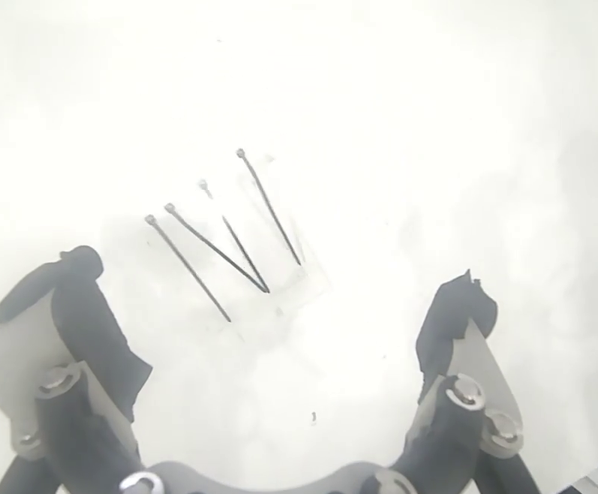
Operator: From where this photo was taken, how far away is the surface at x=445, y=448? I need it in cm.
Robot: 7.2
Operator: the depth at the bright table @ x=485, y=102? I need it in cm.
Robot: 29.4
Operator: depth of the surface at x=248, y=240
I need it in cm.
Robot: 24.6
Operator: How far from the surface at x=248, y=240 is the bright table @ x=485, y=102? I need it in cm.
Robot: 22.3
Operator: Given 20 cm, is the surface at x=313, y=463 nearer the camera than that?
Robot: No
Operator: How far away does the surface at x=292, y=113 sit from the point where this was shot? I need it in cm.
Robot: 25.0
